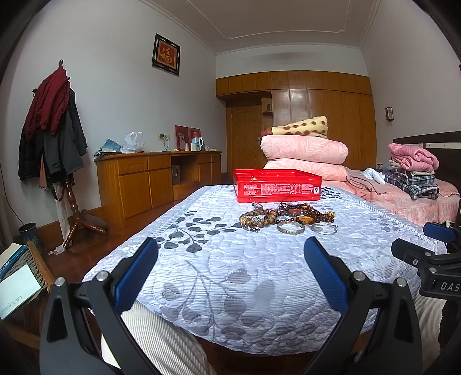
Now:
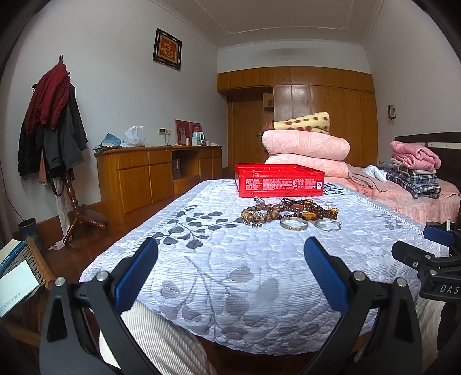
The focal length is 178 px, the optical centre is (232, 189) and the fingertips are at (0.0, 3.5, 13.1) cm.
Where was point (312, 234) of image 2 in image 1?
[308, 237]
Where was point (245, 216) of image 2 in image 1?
[243, 221]
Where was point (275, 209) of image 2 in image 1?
[272, 214]
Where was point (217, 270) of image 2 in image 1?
[215, 272]
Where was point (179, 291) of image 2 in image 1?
[179, 293]
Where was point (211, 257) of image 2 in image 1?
[210, 260]
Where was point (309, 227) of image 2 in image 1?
[305, 231]
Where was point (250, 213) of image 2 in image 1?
[248, 217]
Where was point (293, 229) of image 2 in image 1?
[289, 233]
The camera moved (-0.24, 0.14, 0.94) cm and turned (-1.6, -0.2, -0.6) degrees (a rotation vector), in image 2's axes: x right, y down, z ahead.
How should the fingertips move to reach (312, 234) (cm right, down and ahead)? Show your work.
In image 1: (308, 237)
Lens distortion: small
Without the rotation = (308, 237) rotated by (1.6, 0.2, 0.6) degrees = (308, 233)
Disparity in x = 308 - 312 = -4 px, too small to triangulate
Depth ~ 24.6 cm
Right of the camera ~ 12.3 cm
Down from the camera ~ 6.8 cm
Offset = (right, down, depth) - fingertips = (12.3, 6.8, 24.6) - (0.0, 3.5, 13.1) = (12.3, 3.3, 11.5) cm
If I closed now, would that point be between the fingertips? no
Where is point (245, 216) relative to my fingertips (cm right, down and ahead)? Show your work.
In image 1: (243, 221)
Lens distortion: small
Without the rotation = (243, 221) rotated by (1.6, 0.2, 0.6) degrees = (243, 216)
Disparity in x = 243 - 245 = -2 px, too small to triangulate
Depth ~ 30.8 cm
Right of the camera = (x - centre x) * depth / focal length = (245 - 232) * 30.8 / 178 = 2.2 cm
Down from the camera = (y - centre y) * depth / focal length = (216 - 189) * 30.8 / 178 = 4.7 cm
Offset = (right, down, depth) - fingertips = (2.2, 4.7, 30.8) - (0.0, 3.5, 13.1) = (2.2, 1.2, 17.7) cm
If I closed now, would that point be between the fingertips? no
